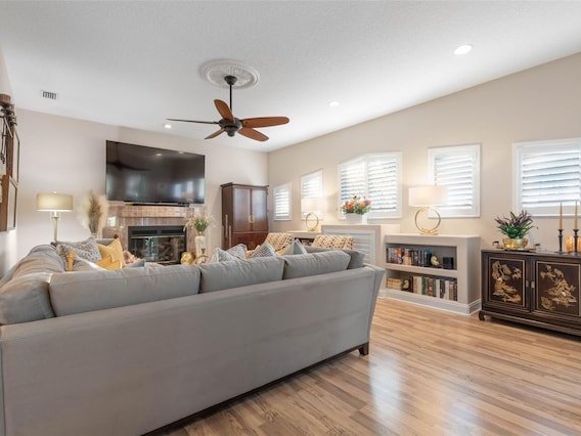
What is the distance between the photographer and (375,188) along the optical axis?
510 centimetres

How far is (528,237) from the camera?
355 cm

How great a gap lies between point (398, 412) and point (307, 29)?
3.03 m

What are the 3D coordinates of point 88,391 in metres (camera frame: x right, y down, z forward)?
(-0.91, 0.78, 1.32)

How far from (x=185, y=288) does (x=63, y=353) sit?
583mm

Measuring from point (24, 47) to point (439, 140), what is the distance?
4968 mm

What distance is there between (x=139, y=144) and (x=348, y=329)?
5.06 meters

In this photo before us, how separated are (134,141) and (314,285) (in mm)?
4934

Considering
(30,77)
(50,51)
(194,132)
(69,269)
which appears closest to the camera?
(69,269)

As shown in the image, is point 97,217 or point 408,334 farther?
point 97,217

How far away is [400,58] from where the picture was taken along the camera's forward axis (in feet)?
10.4

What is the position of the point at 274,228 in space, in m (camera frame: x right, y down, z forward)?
(-0.39, 0.27, 7.30)

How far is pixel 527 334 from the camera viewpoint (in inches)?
121

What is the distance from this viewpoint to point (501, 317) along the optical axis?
334cm

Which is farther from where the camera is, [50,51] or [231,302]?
[50,51]

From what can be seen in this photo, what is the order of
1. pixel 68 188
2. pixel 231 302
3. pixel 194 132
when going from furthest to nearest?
pixel 194 132 → pixel 68 188 → pixel 231 302

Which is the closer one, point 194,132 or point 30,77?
point 30,77

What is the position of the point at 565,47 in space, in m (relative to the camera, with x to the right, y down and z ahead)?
(2.84, -1.76, 3.13)

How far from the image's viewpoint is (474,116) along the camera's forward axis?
157 inches

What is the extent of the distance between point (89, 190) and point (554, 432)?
6.16 m

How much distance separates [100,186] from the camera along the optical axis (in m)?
5.15

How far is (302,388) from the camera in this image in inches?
81.2

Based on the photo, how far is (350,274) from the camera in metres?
2.39
